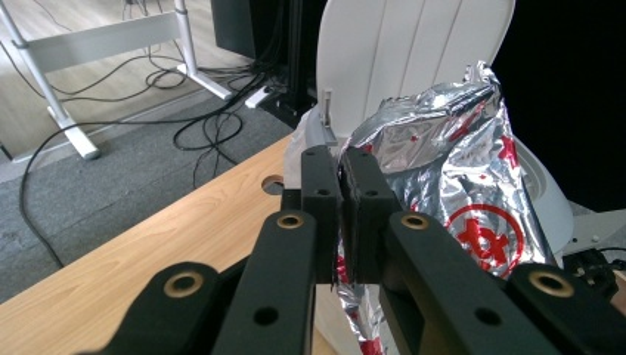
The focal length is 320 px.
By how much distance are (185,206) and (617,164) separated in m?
1.40

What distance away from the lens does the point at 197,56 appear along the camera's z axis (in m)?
2.16

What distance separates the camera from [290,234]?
72mm

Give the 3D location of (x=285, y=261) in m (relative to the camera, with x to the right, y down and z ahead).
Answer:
(-0.005, 0.017, 0.063)

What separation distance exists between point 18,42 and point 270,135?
1.09 metres

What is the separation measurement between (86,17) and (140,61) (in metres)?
0.86

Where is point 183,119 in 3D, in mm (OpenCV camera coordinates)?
(-668, -302, 1670)

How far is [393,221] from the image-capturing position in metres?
0.07

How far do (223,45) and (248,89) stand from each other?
0.38 m

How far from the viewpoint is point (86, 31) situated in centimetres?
145.6

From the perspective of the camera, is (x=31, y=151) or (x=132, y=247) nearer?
(x=132, y=247)

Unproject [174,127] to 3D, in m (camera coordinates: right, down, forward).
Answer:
(-0.690, -0.247, 1.613)

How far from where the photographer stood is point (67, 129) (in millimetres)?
1487

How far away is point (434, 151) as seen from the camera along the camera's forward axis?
0.411ft

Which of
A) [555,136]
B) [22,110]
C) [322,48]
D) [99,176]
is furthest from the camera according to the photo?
[22,110]

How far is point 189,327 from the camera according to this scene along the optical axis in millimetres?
50

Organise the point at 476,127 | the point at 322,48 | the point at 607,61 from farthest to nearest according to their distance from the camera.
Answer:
the point at 607,61
the point at 322,48
the point at 476,127

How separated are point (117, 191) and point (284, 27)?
1.14 metres

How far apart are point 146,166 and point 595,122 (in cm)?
173.4

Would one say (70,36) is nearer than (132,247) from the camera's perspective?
No

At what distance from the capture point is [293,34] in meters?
1.46

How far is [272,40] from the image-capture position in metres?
1.78
